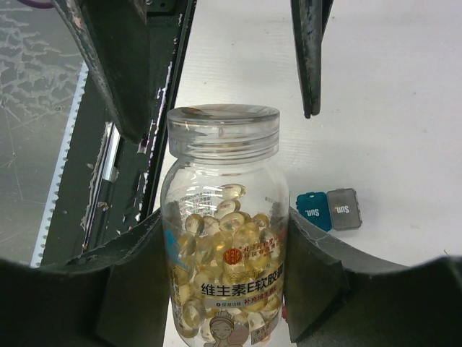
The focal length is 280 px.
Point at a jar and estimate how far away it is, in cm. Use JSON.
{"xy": [225, 194], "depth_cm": 8.9}
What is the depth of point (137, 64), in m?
0.115
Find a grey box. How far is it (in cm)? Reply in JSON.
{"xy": [345, 215], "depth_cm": 26.8}
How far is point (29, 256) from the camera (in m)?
0.336
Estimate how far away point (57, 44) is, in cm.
38.8
